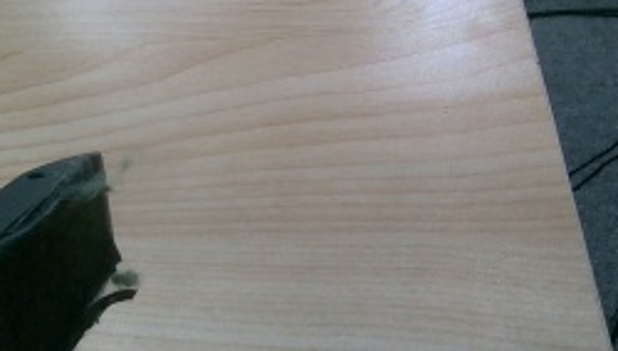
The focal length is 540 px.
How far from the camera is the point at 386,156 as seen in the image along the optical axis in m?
0.153

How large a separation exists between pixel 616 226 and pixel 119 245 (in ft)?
3.043

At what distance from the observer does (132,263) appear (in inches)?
5.69

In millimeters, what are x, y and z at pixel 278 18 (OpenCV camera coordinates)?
(-12, -61, 204)

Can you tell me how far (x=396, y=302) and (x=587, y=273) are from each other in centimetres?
4.4

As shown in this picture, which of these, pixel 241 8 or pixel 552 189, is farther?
pixel 241 8

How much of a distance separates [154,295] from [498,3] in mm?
150

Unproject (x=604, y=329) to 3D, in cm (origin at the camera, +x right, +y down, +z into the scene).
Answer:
(6.3, 3.3, 11.4)

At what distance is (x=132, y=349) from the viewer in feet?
0.425

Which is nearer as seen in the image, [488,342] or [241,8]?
[488,342]

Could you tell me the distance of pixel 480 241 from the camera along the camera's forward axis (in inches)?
5.20

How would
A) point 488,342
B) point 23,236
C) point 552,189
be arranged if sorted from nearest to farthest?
point 23,236, point 488,342, point 552,189

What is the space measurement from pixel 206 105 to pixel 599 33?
1.239 metres

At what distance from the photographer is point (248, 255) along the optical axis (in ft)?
0.460

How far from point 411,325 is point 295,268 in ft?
0.104

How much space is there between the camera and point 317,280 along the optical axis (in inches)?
5.22

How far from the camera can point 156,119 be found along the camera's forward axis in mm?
178

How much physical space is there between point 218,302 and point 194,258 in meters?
0.015

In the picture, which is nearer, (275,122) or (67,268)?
(67,268)

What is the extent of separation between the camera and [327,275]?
133 millimetres

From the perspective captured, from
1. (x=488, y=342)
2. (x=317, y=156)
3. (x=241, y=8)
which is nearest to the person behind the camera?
(x=488, y=342)

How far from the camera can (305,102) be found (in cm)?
17.3

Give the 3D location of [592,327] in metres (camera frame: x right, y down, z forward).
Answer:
(0.061, 0.033, 0.115)
